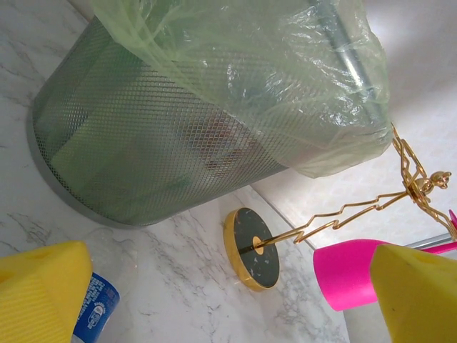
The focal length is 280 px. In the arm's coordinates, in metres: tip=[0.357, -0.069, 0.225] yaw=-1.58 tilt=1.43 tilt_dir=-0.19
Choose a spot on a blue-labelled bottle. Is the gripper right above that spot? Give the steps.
Blue-labelled bottle: at (96, 309)
Spot straight below the gripper: left of the image
Offset right in the image ≈ 0.041 m
Offset up in the image ≈ 0.029 m
Image right, in the arm's axes = (cos(yaw), sin(yaw)) = (cos(-1.58), sin(-1.58)) = (-0.009, -1.000)
Image up, in the arm's axes = (-sin(yaw), cos(yaw)) = (1.000, -0.009)
Move = offset right * image right + offset up * image up = 0.041 * (-0.009, -1.000) + 0.029 * (1.000, -0.009) = (0.029, -0.041) m
Target = tip + move = (0.357, -0.069) + (0.029, -0.041) = (0.386, -0.110) m
Length of the move = sqrt(0.029^2 + (-0.041)^2) = 0.050 m
Lined up (within 0.02 m)? 0.050 >= 0.02, so no
